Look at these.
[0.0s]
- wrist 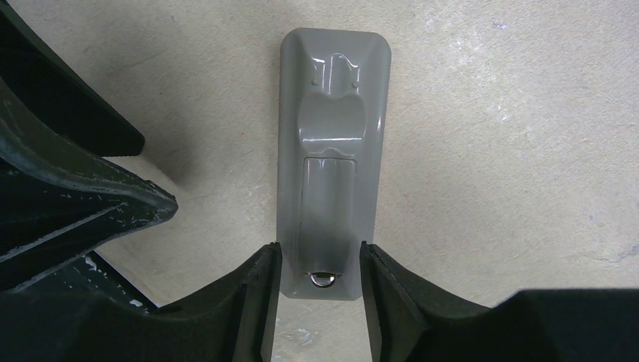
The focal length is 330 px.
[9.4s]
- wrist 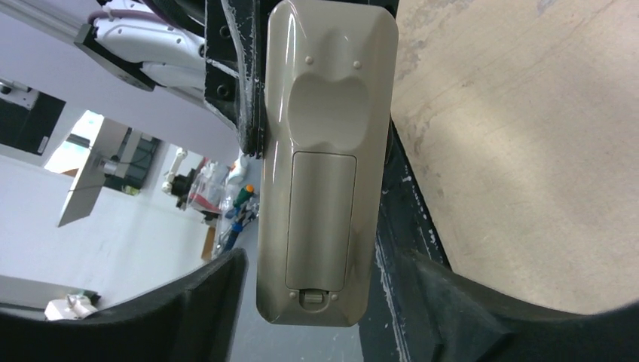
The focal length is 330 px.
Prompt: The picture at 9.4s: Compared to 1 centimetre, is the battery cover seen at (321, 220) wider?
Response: Yes

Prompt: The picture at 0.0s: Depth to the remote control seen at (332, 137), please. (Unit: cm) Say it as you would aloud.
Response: Fourteen centimetres

